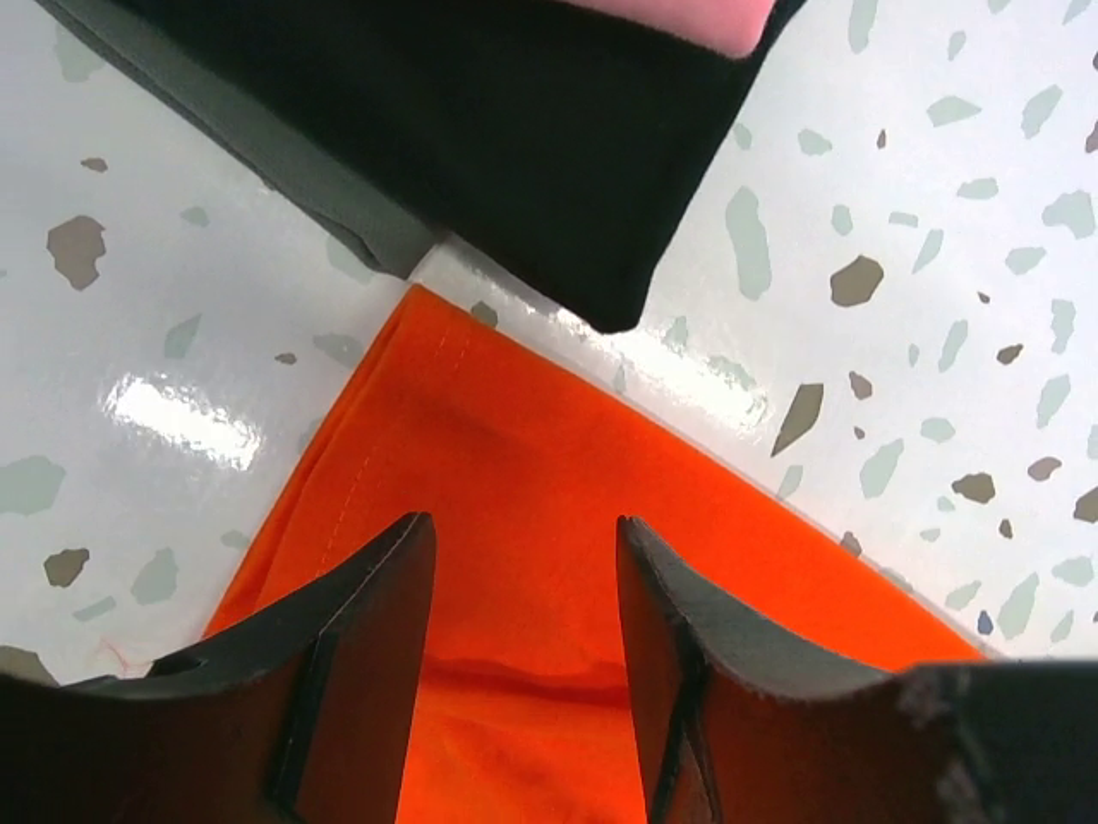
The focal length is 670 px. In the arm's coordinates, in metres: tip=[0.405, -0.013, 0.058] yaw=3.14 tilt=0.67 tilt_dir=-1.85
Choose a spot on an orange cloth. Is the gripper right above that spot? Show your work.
Orange cloth: at (452, 424)
Spot straight below the gripper: (496, 472)
Error right in the image ~ -0.012 m
Error up in the image ~ 0.015 m
Image right, in the arm's axes = (cos(yaw), sin(yaw)) = (cos(3.14), sin(3.14)) = (-1.000, 0.002)
Image up, in the arm's axes = (-sin(yaw), cos(yaw)) = (-0.002, -1.000)
Move = error right * image right + error up * image up = -0.012 * (-1.000, 0.002) + 0.015 * (-0.002, -1.000) = (0.012, -0.015) m
Goal = tip + move = (0.405, -0.013) + (0.012, -0.015) = (0.417, -0.028) m
Distance to move = sqrt(0.012**2 + (-0.015)**2) = 0.019 m
Lined up (within 0.02 m)? 0.019 < 0.02, so yes
